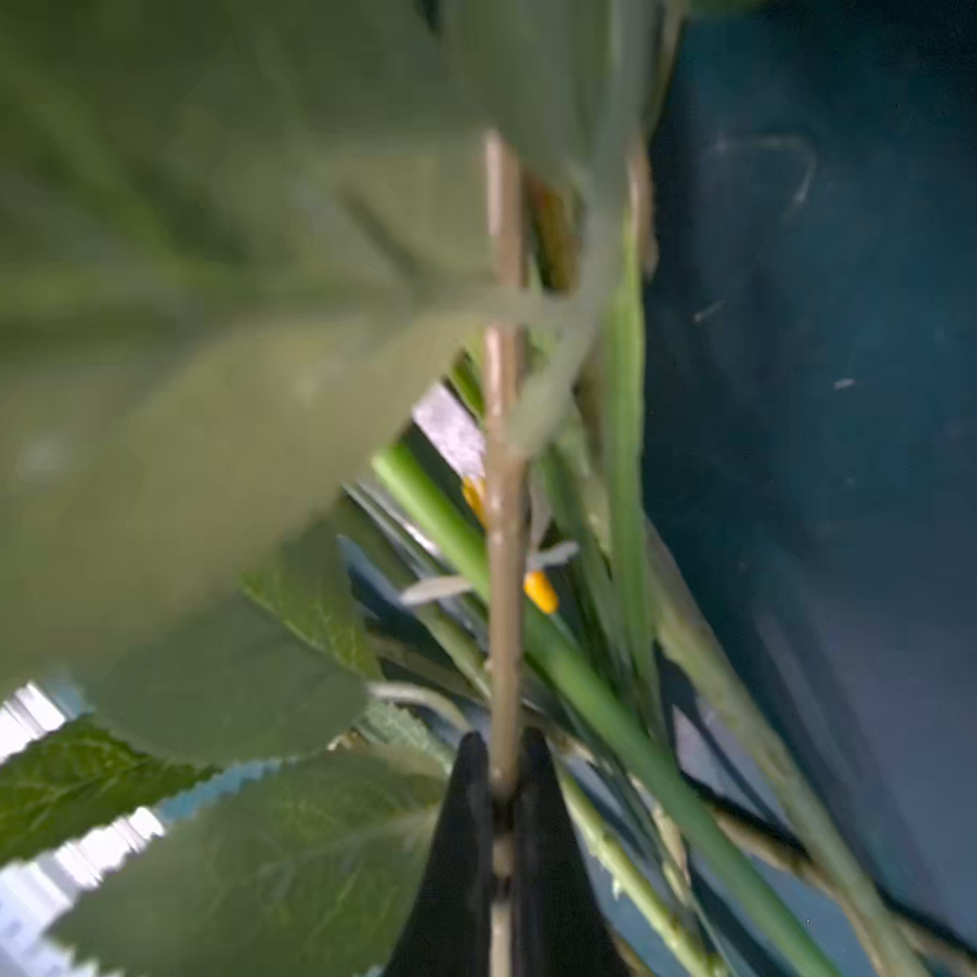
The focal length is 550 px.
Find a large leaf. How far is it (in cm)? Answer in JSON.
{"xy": [76, 778], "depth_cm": 8.8}
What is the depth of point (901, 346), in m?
0.082
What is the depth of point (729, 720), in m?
0.097
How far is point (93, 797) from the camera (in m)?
0.088
